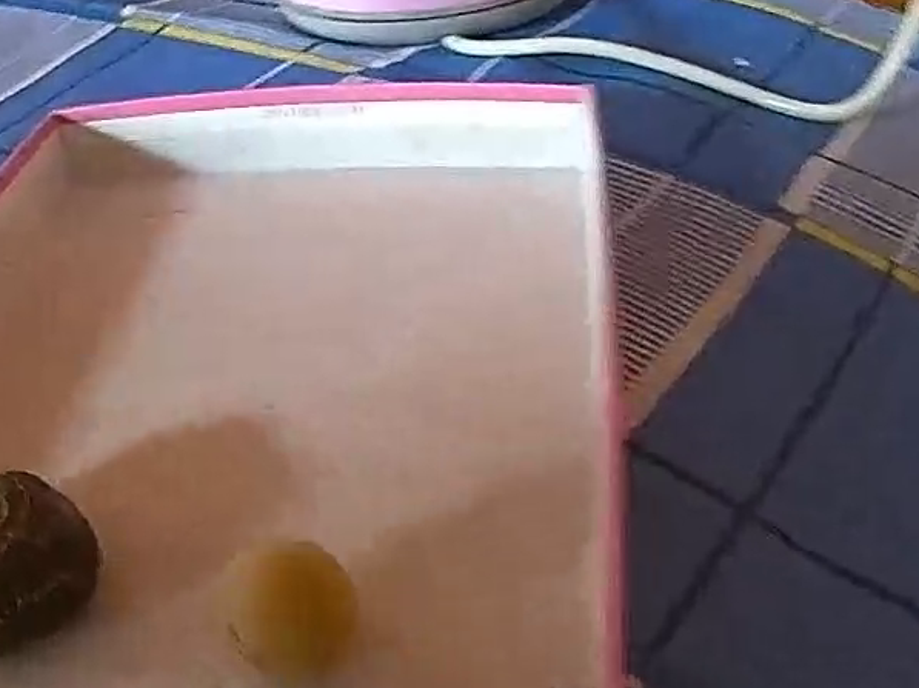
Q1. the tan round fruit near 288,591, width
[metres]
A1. around 0.024 metres

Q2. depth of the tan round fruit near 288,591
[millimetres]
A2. around 174 millimetres

